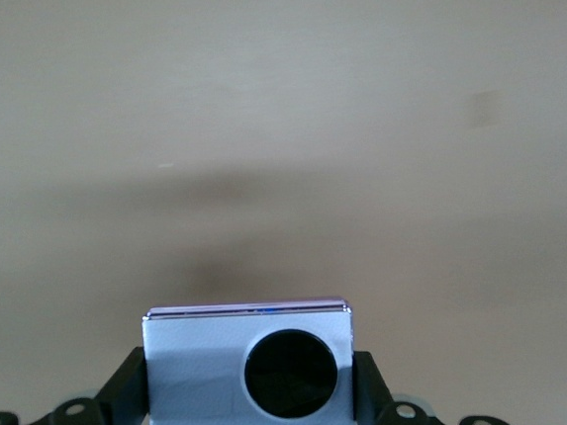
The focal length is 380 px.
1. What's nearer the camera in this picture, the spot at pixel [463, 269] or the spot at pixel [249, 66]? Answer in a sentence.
The closer one is the spot at pixel [249, 66].
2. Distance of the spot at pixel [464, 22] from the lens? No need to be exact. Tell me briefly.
About 0.32 metres from the camera.
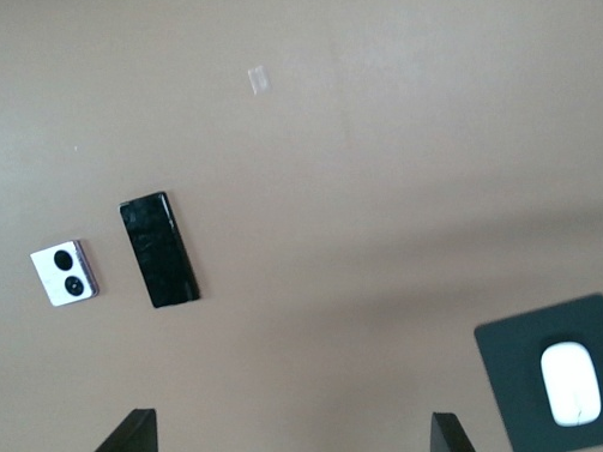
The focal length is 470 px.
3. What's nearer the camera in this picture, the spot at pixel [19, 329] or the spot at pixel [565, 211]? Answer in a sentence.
The closer one is the spot at pixel [565, 211].
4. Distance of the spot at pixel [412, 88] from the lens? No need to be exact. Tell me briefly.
About 0.54 metres from the camera.
